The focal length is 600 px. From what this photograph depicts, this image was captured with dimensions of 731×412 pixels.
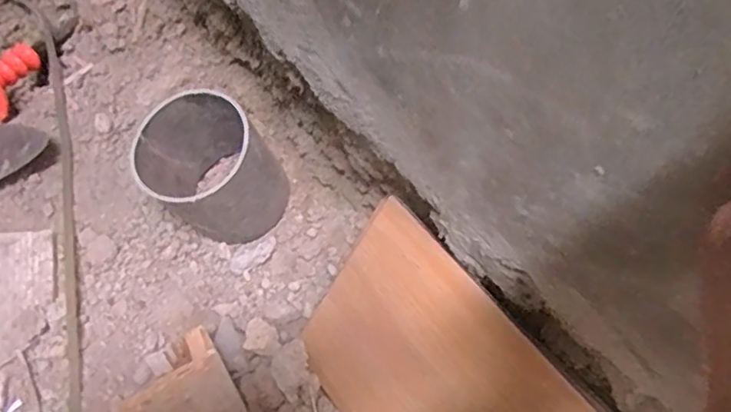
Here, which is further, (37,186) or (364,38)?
(37,186)

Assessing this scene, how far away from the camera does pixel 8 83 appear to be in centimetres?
75.0

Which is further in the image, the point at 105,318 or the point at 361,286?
the point at 105,318

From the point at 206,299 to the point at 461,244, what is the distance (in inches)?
12.35

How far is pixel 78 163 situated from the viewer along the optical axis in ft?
2.288

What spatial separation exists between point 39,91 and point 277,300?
452 millimetres

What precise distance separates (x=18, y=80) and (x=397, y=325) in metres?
0.603

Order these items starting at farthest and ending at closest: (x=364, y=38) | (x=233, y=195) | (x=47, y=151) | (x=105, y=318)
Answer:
(x=47, y=151), (x=105, y=318), (x=233, y=195), (x=364, y=38)

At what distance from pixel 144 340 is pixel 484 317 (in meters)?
0.346

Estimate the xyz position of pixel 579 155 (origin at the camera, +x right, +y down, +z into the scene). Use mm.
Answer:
(97, -23, 271)

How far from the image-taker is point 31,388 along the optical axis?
0.581m

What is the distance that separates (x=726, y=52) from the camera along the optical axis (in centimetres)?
18.8

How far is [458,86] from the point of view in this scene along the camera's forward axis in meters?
0.317

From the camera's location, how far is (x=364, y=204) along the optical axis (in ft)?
2.009

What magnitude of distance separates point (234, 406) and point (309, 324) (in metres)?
0.107

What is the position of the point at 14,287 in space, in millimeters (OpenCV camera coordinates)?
(-374, 87, 637)

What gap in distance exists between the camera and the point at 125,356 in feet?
1.935

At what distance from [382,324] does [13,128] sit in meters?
0.527

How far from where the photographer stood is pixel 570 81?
0.248m

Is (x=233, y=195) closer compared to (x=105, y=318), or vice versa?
(x=233, y=195)

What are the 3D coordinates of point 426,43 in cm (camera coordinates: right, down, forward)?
(3.2, -8.6, 31.6)

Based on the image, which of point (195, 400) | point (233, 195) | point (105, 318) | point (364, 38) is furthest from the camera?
point (105, 318)

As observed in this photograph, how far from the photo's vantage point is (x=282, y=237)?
0.640 metres
